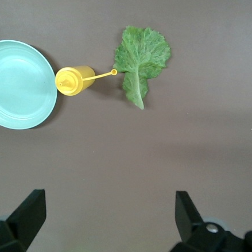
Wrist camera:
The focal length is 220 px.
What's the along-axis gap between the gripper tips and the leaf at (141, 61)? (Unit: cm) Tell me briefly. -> Close to 32.5 cm.
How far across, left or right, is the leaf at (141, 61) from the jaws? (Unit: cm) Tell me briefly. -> About 4.4 cm right.
